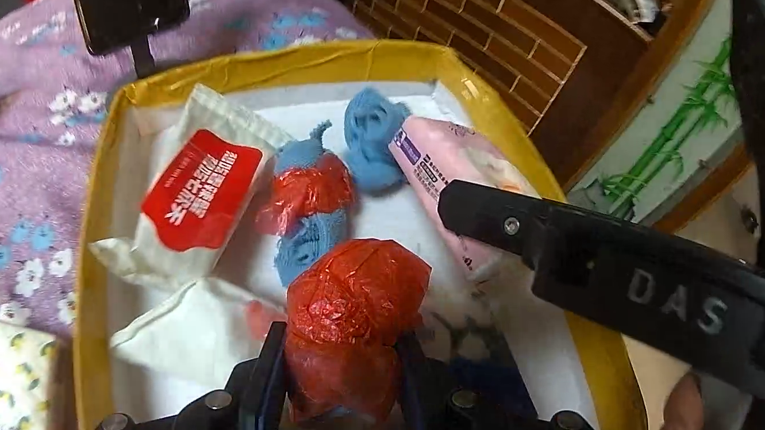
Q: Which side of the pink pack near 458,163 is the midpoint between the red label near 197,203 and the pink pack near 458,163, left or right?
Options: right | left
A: left
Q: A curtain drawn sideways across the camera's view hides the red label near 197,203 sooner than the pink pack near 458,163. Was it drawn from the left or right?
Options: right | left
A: left
